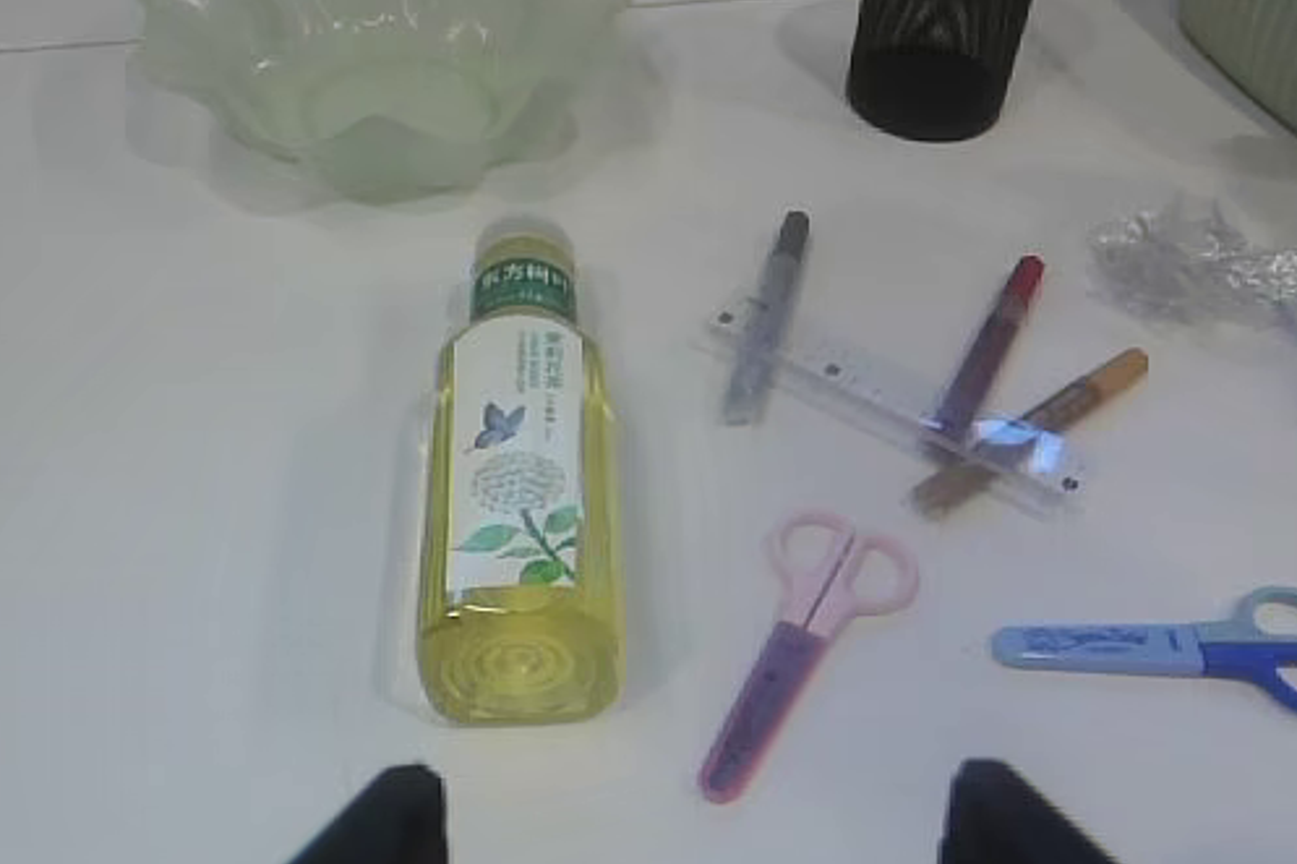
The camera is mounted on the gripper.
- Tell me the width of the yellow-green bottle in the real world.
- It measures about 0.057 m.
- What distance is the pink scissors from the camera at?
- Roughly 0.446 m from the viewpoint.
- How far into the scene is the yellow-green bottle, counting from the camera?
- Its depth is about 0.368 m.
